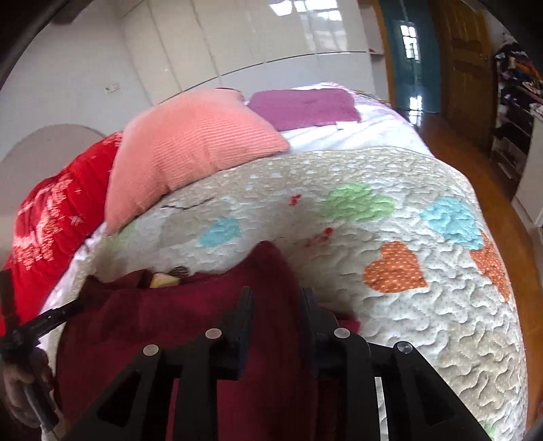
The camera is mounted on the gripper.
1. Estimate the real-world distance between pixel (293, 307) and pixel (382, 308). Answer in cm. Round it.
8 cm
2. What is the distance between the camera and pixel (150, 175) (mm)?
324 mm
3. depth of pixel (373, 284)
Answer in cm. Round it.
16 cm
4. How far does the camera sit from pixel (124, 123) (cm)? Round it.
134 cm
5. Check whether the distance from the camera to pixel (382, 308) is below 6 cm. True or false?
False
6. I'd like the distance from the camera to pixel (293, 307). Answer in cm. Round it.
14 cm
